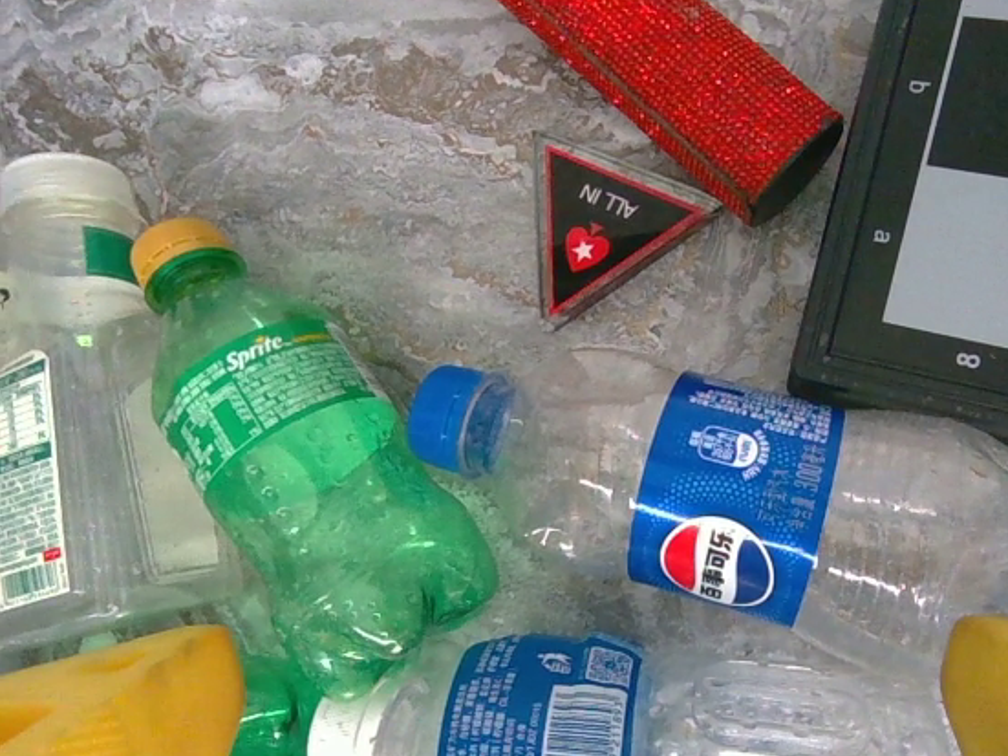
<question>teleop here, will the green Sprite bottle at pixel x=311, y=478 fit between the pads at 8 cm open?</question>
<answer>yes</answer>
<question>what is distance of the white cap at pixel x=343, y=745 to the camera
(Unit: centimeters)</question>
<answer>roughly 19.0 cm</answer>
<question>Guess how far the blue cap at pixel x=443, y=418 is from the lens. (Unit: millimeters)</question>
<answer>roughly 195 mm</answer>
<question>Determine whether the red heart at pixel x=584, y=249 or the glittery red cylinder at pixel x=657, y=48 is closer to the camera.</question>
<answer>the glittery red cylinder</answer>
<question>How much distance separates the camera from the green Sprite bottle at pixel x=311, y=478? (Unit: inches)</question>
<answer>roughly 7.5 in</answer>
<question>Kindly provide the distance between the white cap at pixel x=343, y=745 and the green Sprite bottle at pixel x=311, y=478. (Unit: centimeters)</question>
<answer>roughly 7.2 cm</answer>
